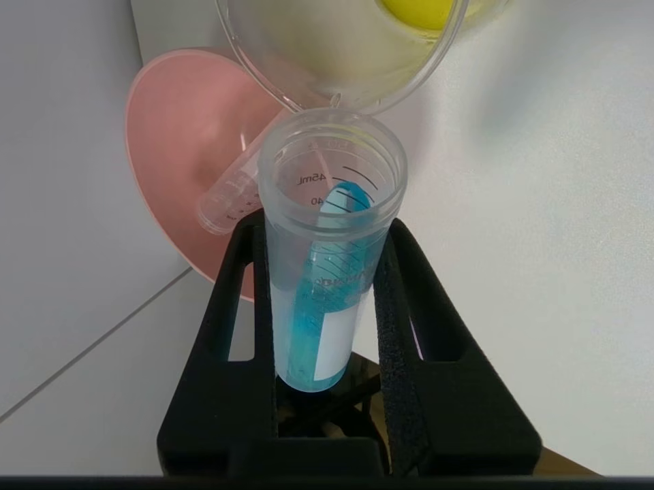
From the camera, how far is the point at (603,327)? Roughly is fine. 26 centimeters
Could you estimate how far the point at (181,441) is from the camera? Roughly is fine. 7 centimeters
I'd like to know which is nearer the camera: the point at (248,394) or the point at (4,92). The point at (248,394)
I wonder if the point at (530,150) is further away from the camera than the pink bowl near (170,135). No
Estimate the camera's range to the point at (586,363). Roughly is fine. 28 centimeters
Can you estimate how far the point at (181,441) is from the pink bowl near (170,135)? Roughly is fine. 24 centimeters
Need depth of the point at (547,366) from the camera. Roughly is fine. 29 centimeters
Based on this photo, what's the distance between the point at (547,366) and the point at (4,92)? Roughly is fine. 37 centimeters
